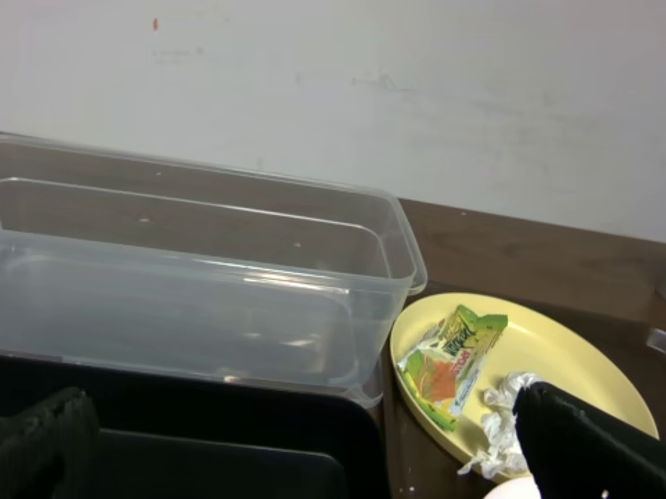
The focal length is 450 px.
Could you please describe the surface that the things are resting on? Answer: They are on a dark brown surface in front of a pale wall.
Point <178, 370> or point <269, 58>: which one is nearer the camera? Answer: Pretty sure it's point <178, 370>.
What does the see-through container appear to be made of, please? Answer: Clear plastic
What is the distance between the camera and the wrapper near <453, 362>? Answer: Somewhere near 0.346 metres.
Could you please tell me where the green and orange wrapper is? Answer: It is on the yellow plate, next to a crumpled white scrap.
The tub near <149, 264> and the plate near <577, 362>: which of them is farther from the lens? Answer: Probably the plate.
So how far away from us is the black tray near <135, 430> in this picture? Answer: Somewhere near 0.252 metres.
